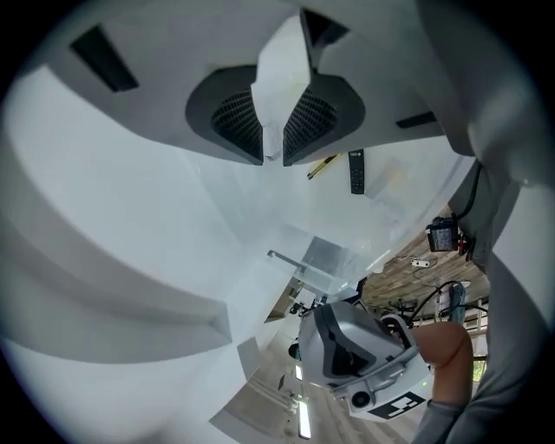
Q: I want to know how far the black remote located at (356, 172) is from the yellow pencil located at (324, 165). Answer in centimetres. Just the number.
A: 10.0
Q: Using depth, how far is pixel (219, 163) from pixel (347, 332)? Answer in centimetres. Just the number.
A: 40.7
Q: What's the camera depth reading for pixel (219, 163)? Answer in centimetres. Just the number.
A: 32.8
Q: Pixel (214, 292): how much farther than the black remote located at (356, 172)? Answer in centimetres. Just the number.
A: 17.2
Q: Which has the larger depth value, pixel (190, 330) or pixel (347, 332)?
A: pixel (190, 330)
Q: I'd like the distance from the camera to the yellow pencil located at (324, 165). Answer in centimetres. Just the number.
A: 38.3
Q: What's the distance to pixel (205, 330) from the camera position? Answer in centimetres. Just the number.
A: 46.3
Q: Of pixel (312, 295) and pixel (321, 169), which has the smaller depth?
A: pixel (321, 169)
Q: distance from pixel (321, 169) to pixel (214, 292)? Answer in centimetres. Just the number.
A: 64.9
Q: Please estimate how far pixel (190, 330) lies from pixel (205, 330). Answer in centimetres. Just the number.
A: 10.2
